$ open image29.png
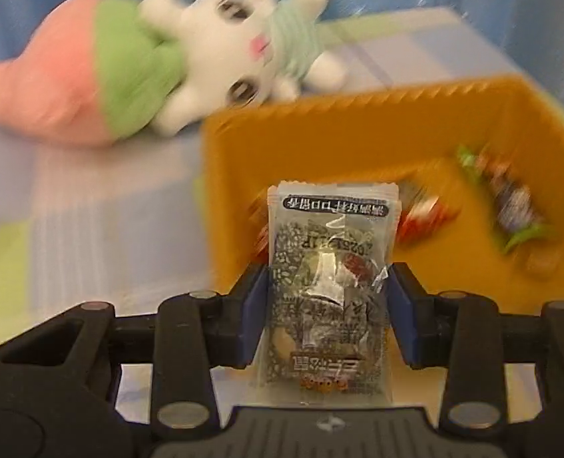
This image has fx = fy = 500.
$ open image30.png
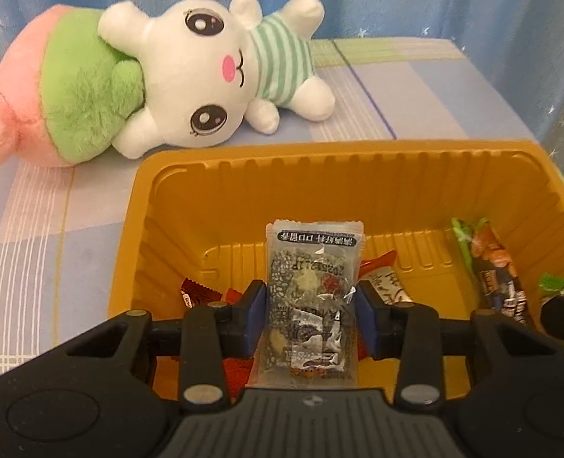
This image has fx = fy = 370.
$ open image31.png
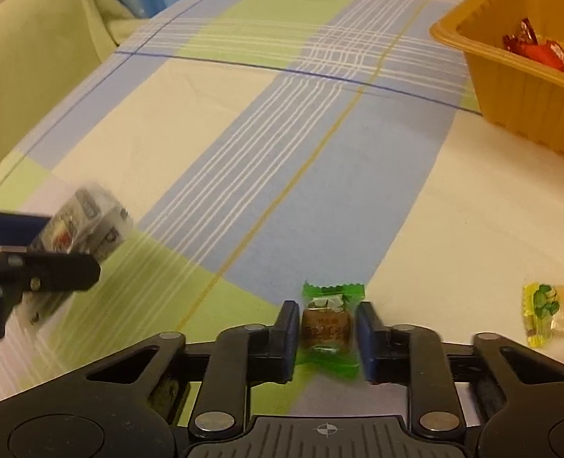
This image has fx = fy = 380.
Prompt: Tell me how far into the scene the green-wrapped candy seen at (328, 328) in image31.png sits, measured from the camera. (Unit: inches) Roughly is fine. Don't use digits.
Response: five inches

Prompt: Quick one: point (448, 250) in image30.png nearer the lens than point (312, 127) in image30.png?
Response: yes

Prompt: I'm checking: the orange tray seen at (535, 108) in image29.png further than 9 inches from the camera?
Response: yes

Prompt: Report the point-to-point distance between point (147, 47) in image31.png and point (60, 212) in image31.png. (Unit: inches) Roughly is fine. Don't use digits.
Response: twelve inches

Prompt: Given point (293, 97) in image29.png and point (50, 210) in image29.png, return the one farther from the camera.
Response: point (293, 97) in image29.png

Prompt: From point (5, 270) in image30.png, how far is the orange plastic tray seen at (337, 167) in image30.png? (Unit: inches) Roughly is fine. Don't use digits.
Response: eleven inches

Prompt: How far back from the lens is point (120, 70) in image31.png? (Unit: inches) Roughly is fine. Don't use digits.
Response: fifteen inches

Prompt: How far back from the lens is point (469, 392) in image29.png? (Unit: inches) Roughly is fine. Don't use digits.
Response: three inches

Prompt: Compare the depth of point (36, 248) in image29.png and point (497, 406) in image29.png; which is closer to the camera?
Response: point (497, 406) in image29.png

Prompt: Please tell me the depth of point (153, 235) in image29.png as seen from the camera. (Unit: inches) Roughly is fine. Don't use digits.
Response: fifteen inches

